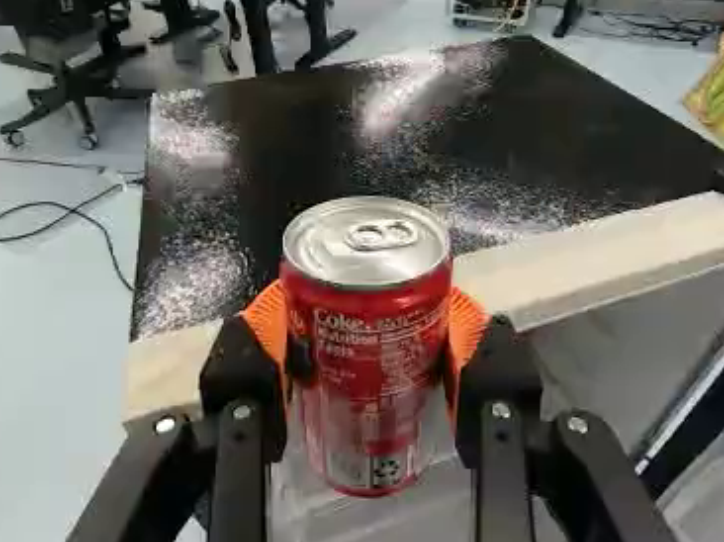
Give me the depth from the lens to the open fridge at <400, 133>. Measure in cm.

41.8 centimeters

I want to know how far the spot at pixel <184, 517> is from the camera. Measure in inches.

5.1 inches

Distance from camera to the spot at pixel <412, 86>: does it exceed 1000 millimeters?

no

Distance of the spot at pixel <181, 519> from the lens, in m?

0.128 meters

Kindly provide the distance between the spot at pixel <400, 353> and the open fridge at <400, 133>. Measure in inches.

11.9 inches

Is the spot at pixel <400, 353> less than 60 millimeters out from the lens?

no

